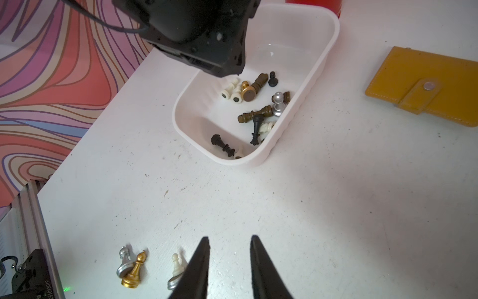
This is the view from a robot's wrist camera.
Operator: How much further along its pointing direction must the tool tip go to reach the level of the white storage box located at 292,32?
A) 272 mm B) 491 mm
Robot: A)
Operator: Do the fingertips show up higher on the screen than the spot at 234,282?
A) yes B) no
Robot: A)
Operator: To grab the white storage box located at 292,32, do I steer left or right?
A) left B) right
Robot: B)
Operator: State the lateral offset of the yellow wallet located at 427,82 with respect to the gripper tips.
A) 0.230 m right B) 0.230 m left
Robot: A)
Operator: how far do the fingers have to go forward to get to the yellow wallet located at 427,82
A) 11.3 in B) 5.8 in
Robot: B)
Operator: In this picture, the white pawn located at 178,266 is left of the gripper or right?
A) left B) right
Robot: A)
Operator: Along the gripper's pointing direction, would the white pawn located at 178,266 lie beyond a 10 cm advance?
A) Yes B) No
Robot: B)
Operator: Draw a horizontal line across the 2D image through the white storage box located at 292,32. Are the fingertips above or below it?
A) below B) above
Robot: A)
